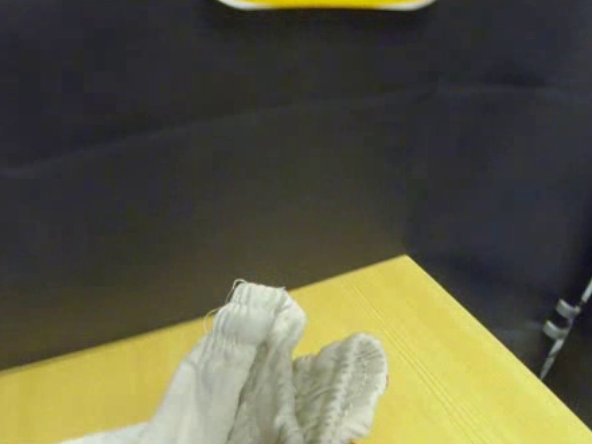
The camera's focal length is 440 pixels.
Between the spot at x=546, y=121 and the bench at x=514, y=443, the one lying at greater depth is the spot at x=546, y=121.
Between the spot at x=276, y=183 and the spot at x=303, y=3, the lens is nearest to the spot at x=303, y=3.
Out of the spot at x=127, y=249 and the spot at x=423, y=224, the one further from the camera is the spot at x=423, y=224.
